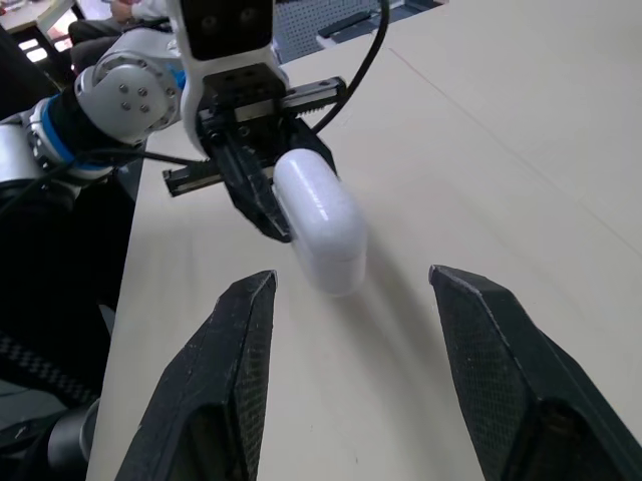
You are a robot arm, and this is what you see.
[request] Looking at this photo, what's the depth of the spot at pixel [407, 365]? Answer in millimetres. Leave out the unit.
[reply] 243
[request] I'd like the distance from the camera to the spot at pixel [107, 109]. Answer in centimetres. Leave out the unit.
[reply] 26.0
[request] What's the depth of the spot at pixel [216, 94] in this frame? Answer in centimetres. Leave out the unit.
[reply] 18.3
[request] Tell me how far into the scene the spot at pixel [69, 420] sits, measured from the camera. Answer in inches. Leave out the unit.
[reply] 12.6
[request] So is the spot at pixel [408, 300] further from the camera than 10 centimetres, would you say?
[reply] Yes.
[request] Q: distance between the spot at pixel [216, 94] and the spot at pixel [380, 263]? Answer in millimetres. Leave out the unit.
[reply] 180
